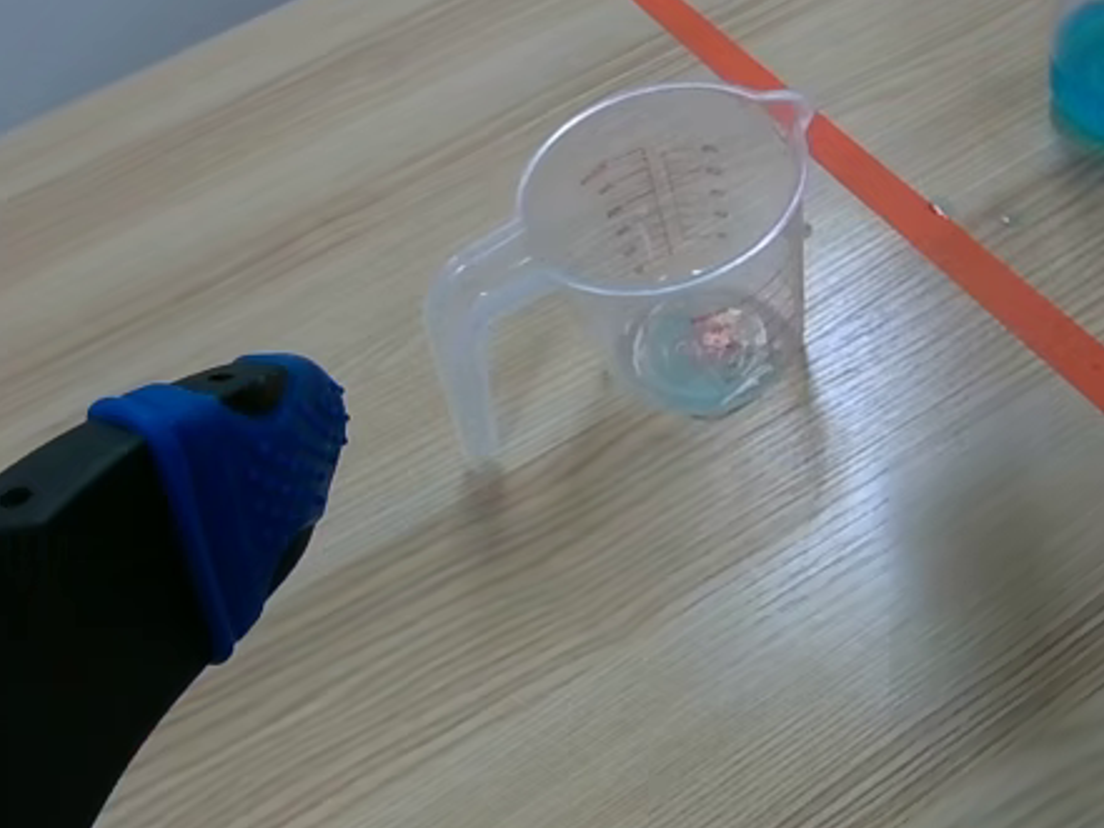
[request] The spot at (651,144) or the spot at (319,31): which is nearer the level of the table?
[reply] the spot at (319,31)
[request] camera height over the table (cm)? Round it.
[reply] roughly 29 cm
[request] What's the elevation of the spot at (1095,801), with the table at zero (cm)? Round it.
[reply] roughly 0 cm
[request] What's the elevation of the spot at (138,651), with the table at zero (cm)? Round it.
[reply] roughly 22 cm
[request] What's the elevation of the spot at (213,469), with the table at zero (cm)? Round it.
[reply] roughly 22 cm
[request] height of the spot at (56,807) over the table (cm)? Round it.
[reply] roughly 22 cm
